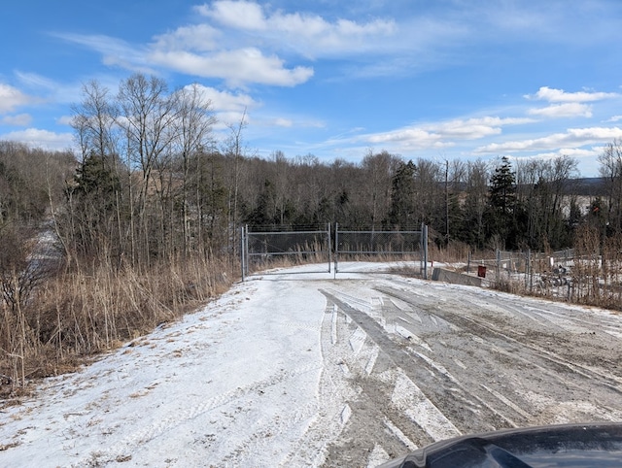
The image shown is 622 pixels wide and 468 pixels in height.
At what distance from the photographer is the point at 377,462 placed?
3.23 m

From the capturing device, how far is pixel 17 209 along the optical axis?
40906mm

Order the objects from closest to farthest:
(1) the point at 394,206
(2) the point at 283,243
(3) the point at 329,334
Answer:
1. (3) the point at 329,334
2. (2) the point at 283,243
3. (1) the point at 394,206

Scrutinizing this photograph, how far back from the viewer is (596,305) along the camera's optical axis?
1038 cm

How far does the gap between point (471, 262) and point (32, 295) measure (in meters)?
24.9

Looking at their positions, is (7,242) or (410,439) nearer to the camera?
(410,439)

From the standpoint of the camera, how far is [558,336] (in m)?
7.18

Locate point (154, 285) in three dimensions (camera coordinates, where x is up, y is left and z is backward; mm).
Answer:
(-1304, 3936, -10586)

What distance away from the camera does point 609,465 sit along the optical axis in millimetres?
1637

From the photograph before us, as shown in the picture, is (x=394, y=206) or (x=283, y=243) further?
(x=394, y=206)

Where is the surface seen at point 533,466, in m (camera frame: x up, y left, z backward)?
(-0.91, -0.86, -1.64)

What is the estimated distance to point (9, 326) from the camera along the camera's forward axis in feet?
20.9

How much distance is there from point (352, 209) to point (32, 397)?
4957 cm

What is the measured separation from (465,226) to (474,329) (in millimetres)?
51314

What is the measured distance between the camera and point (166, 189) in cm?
3906

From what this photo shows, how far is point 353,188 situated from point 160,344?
55590 millimetres

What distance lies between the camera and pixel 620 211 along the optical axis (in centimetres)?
5403

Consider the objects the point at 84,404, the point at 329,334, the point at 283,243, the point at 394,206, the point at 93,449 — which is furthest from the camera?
the point at 394,206

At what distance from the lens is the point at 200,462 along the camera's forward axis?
324 centimetres

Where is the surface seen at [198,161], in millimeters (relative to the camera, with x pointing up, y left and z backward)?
(6491, 10063, -37844)

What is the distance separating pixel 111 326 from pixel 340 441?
224 inches

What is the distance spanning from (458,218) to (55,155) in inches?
2262

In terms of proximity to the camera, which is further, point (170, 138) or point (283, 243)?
point (170, 138)
